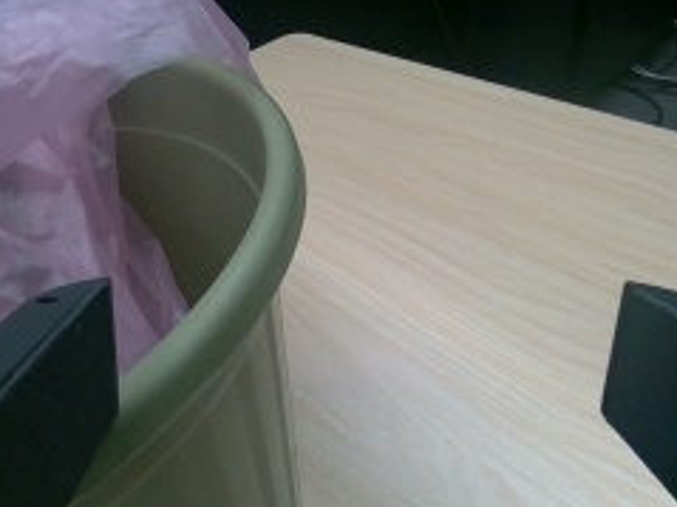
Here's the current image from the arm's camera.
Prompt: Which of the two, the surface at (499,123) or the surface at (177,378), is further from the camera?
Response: Out of the surface at (499,123) and the surface at (177,378), the one further from the camera is the surface at (499,123).

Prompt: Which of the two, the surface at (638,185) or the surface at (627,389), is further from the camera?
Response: Out of the surface at (638,185) and the surface at (627,389), the one further from the camera is the surface at (638,185).

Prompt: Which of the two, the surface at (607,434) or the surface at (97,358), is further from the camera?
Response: Out of the surface at (607,434) and the surface at (97,358), the one further from the camera is the surface at (607,434).

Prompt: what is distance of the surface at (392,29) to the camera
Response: The estimated depth of the surface at (392,29) from the camera is 171.1 cm.

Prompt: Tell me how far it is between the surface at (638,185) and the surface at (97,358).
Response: The distance of the surface at (638,185) from the surface at (97,358) is about 45.9 cm.

